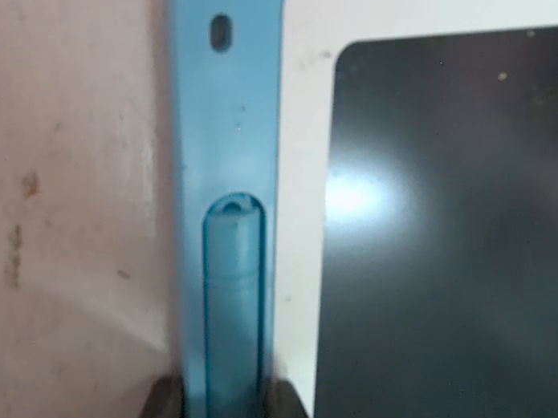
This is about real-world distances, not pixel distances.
(1) Can you measure pixel (30, 379) to pixel (22, 395)?
Solution: 0.3 cm
(2) Quick one: depth of pixel (138, 282)?
Solution: 8.8 cm
(3) How far back from the lens is pixel (22, 395)?
Solution: 9.0 cm
